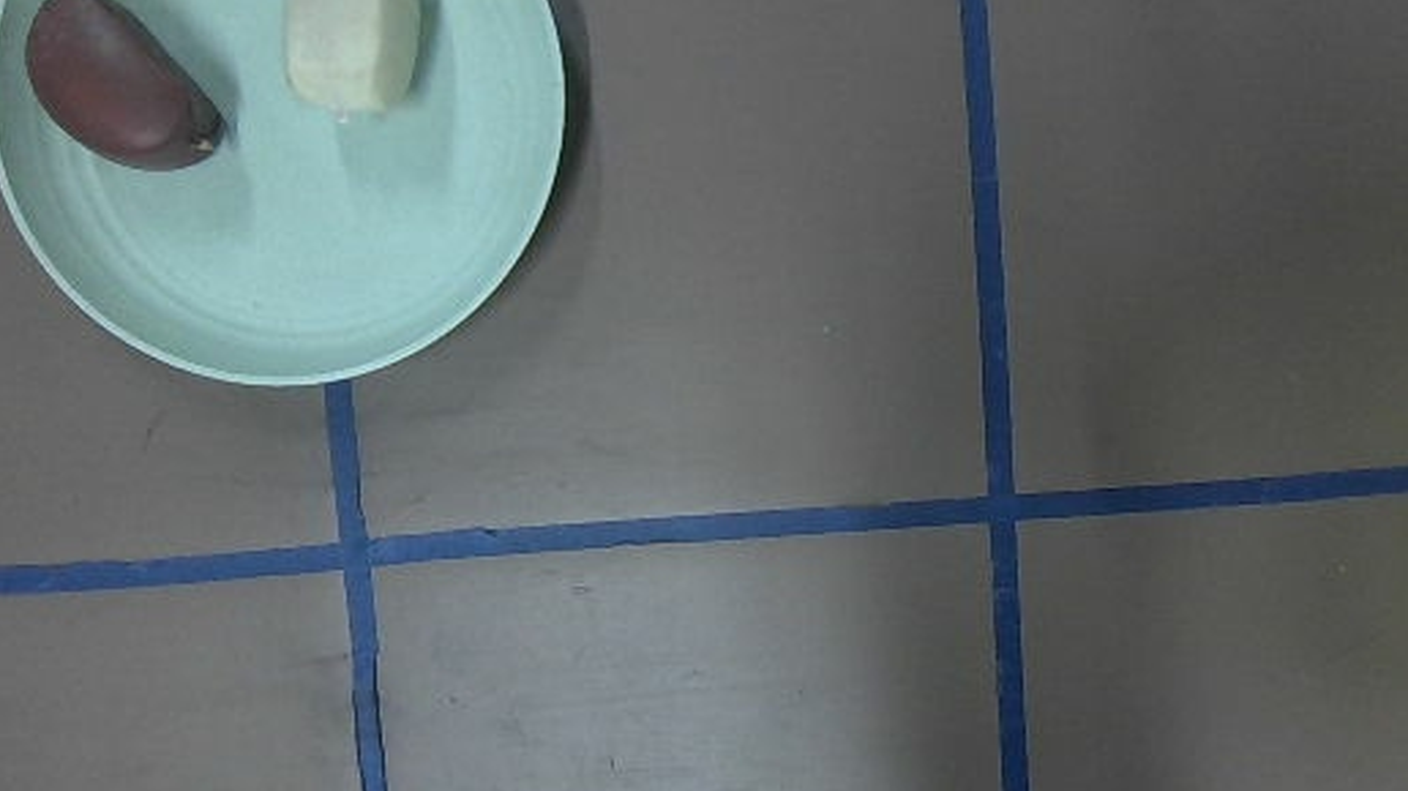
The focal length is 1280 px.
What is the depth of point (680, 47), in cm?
46.4
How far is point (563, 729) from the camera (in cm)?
48.9
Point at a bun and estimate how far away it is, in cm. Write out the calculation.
Pixel: (353, 15)
Opposite edges: (287, 16), (418, 16)
Size in pixels = 418 − 287 = 131 px
Physical size ≈ 4.2 cm
Distance from the camera = focal length × physical size / size in pixels = 1280 × 4.2 / 131 = 41.0 cm
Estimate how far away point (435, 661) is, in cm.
48.6
